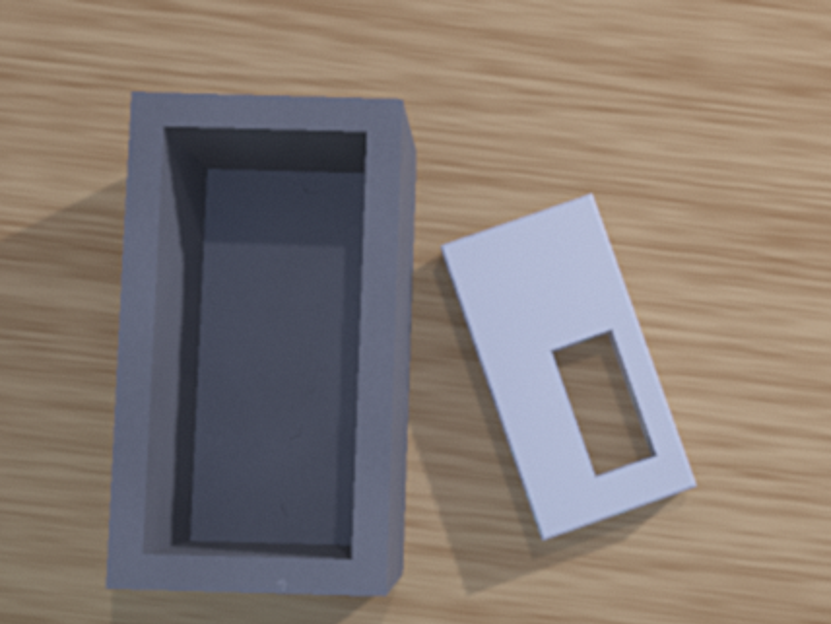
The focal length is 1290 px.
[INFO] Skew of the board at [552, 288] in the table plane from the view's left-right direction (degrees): 71
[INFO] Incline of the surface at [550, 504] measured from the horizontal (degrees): 0
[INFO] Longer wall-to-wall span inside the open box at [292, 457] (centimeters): 7.8
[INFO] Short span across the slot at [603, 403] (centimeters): 1.4
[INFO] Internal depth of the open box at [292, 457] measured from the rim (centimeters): 3.6
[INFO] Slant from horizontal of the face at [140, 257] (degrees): 0
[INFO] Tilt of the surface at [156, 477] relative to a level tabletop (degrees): 90
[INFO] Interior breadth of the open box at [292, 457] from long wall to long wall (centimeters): 3.7
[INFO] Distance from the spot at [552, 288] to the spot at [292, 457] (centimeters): 6.4
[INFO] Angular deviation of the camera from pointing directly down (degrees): 7
